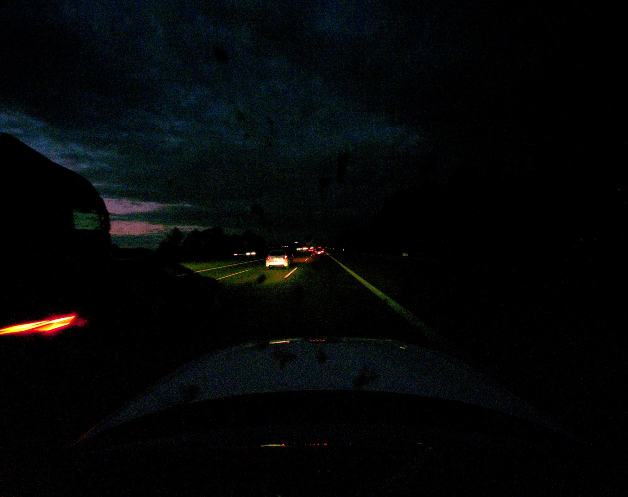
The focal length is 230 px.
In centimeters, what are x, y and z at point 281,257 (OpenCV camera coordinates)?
(-259, 72, 1653)

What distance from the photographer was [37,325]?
6.72ft

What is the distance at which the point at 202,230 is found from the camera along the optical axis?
67.4 meters

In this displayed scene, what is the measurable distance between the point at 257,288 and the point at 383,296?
190 inches

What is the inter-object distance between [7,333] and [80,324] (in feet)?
1.79

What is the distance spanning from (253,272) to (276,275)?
2796mm

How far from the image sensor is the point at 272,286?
9674mm

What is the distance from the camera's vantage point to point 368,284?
975 centimetres

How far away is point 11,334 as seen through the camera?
185 cm

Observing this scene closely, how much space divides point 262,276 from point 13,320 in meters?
11.4

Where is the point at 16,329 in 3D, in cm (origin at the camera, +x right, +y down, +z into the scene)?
(-245, 66, 191)

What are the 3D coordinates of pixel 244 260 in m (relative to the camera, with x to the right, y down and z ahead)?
(-9.48, 1.68, 30.28)

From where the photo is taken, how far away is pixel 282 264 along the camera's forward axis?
53.7 feet

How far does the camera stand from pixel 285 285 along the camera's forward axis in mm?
9769

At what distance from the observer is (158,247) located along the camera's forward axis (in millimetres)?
49866

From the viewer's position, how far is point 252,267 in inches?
830
